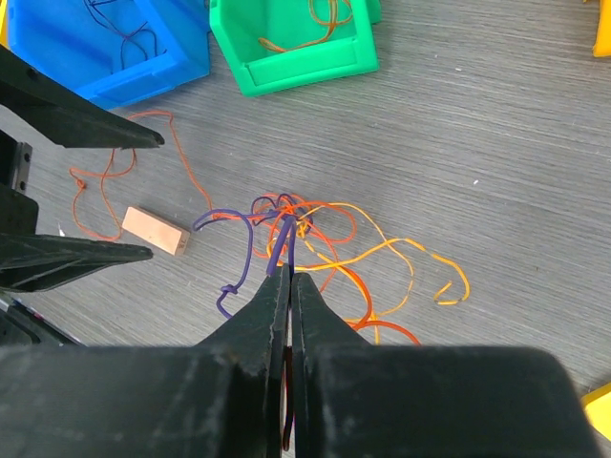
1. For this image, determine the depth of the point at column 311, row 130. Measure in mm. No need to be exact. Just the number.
367
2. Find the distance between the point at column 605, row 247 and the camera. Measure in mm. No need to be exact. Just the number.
281
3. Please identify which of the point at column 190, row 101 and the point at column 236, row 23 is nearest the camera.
point at column 236, row 23
